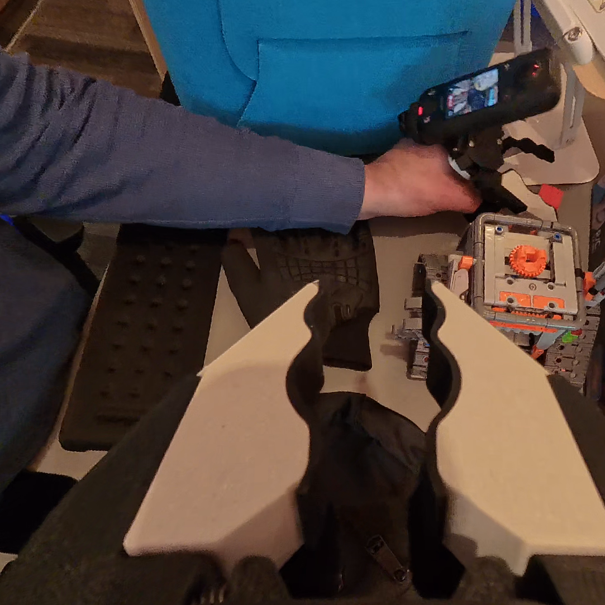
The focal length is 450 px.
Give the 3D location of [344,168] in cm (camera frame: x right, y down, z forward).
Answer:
(4.4, -12.1, 42.0)

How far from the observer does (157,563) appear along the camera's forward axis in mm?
62

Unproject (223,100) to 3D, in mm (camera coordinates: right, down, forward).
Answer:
(-65, -181, 437)

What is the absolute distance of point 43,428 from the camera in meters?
0.423

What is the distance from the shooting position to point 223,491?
0.232ft

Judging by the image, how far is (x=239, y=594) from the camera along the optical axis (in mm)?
57

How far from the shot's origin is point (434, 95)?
1.231ft

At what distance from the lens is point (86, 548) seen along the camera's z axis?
0.065 meters

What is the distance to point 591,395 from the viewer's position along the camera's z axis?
1.231 feet

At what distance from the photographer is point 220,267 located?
0.487 m

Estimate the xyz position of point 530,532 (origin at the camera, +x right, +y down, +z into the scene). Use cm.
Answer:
(3.3, 3.3, 5.8)

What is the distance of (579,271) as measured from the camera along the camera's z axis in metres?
0.326
